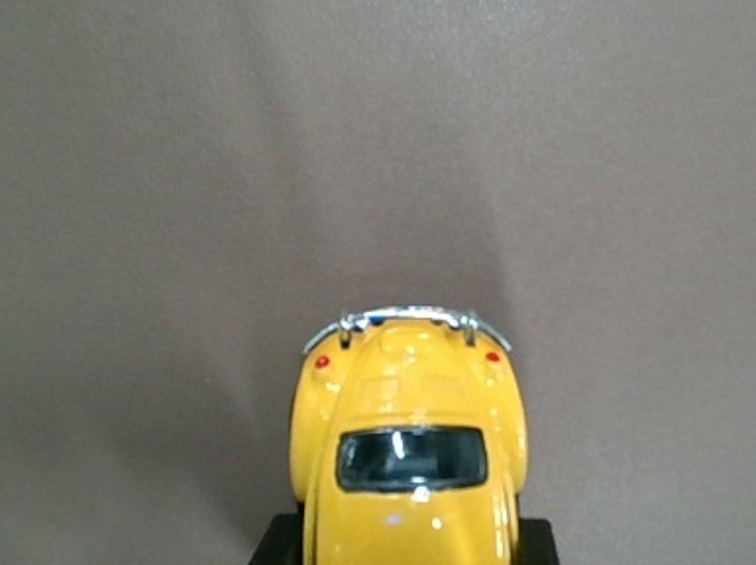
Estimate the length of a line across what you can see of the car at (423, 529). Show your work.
Actual size ~ 3.8 cm
Endpoints: (305, 529), (517, 529)
Size in pixels = 517 - 305 = 212 px
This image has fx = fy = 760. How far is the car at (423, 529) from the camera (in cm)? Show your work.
Depth = focal length * actual size / size in pixels = 760 * 3.8 / 212 = 13.6 cm
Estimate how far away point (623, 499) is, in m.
0.173
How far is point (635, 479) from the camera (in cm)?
17.3
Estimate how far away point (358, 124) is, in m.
0.157
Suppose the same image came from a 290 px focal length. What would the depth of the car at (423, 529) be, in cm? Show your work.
Depth = focal length * actual size / size in pixels = 290 * 3.8 / 212 = 5.2 cm
